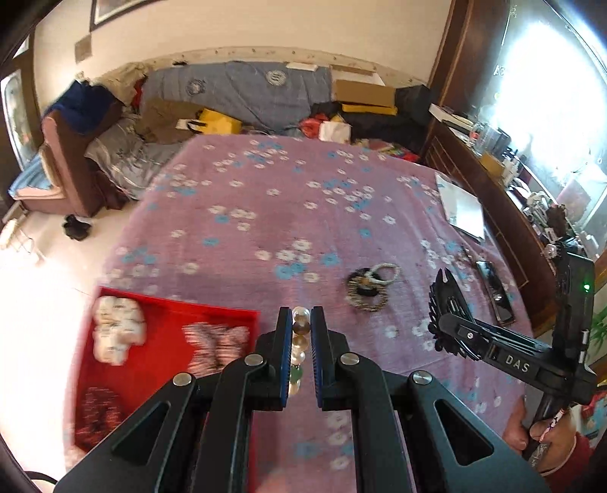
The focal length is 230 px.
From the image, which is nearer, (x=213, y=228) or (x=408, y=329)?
(x=408, y=329)

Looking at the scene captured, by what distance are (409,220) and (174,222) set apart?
0.47 m

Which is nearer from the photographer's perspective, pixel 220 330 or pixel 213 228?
pixel 220 330

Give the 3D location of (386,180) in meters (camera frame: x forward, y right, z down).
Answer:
(0.550, 0.217, -0.187)

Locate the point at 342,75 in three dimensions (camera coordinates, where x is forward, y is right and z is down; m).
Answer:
(1.172, 0.260, -1.148)

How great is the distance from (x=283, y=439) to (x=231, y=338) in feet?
0.44

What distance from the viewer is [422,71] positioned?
1191 millimetres

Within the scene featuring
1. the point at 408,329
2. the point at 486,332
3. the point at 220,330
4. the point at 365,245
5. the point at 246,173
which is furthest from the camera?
the point at 246,173

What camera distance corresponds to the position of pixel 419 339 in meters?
0.30

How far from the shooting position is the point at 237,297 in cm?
30.8

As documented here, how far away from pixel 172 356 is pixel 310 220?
0.32m

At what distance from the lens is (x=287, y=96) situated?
4.129ft

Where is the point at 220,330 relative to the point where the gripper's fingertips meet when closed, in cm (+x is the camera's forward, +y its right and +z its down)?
(12.1, -9.5, 5.6)

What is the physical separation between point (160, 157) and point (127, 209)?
1.955 feet

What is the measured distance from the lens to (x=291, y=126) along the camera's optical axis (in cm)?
133.9

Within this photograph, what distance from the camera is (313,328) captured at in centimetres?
9.8

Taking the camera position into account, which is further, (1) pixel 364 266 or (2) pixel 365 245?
(2) pixel 365 245

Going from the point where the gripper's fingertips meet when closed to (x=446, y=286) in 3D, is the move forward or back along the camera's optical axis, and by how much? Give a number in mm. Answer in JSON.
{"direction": "forward", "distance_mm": 80}

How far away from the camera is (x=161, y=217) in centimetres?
37.1

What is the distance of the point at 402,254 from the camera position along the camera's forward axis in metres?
0.40

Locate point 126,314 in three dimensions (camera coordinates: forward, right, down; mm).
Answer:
(222, -219, 76)

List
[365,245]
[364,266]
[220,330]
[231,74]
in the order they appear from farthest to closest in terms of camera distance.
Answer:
[231,74] > [365,245] > [364,266] > [220,330]

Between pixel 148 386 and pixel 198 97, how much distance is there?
1683 millimetres

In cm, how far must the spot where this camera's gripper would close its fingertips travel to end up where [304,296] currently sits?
19.7

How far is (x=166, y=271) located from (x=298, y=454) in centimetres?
31.0

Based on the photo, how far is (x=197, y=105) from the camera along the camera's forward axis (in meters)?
1.23

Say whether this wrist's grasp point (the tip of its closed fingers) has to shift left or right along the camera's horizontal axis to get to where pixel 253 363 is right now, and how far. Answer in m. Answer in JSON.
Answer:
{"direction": "left", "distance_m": 0.017}
